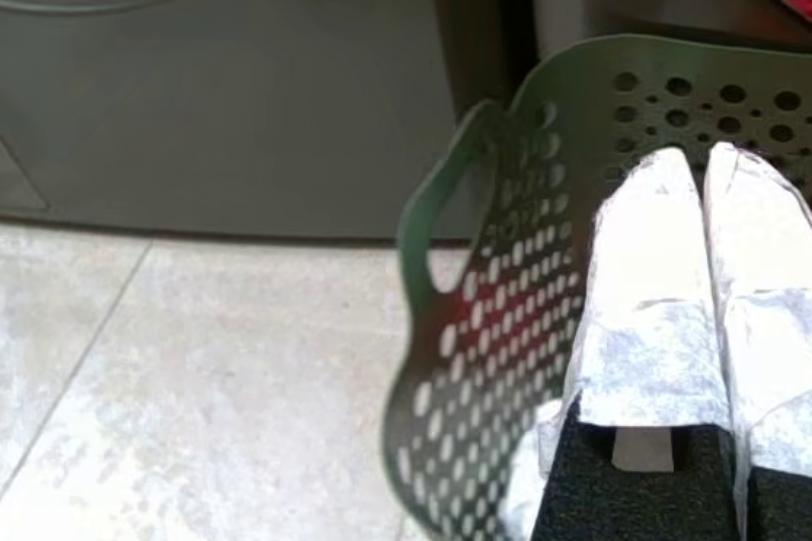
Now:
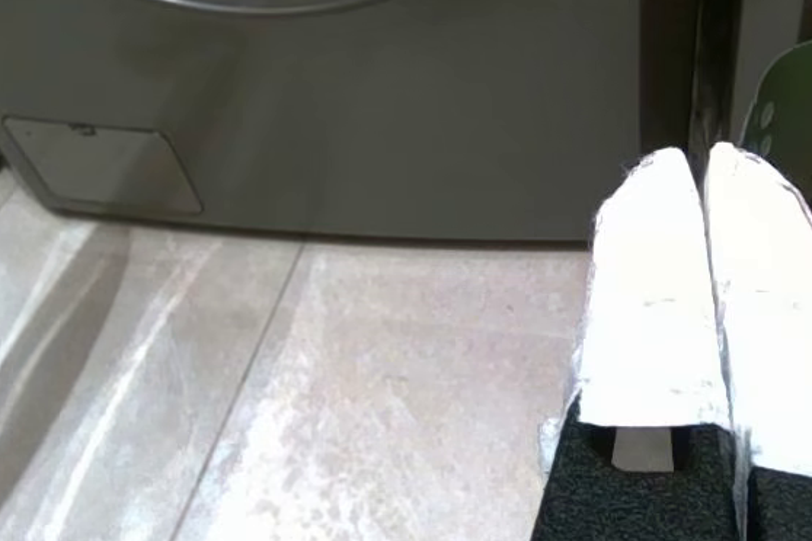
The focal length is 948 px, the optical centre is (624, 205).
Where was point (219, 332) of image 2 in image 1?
[56, 327]
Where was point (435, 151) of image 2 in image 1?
[262, 149]
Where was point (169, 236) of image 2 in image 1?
[21, 232]
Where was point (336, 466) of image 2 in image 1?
[152, 459]
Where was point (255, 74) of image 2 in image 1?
[72, 72]
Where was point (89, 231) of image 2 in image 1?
out of view
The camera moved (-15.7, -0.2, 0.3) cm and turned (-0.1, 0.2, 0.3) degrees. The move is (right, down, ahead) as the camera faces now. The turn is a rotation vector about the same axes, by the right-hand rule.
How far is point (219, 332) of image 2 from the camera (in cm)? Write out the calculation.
In image 1: (56, 327)
Lens distortion: small
Without the rotation = (56, 327) rotated by (0.1, -0.2, -0.3) degrees = (52, 329)
Shift in x = 52 − 219 = -167 px
Pixels from centre = 52 − 624 = -572 px
Depth = (focal length × move right − pixels from centre × move ahead) ÷ shift = (948 × (-15.7) − (-572) × 0.3) ÷ (-167) = (-14883.6 − (-171.6)) ÷ (-167) = -14712 ÷ (-167) = 88.1 cm
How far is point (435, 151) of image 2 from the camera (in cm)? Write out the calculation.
In image 1: (262, 149)
Lens distortion: small
Without the rotation = (262, 149) rotated by (0.1, -0.2, -0.3) degrees = (258, 149)
Shift in x = 258 − 435 = -177 px
Pixels from centre = 258 − 624 = -366 px
Depth = (focal length × move right − pixels from centre × move ahead) ÷ shift = (948 × (-15.7) − (-366) × 0.3) ÷ (-177) = (-14883.6 − (-109.8)) ÷ (-177) = -14773.8 ÷ (-177) = 83.5 cm
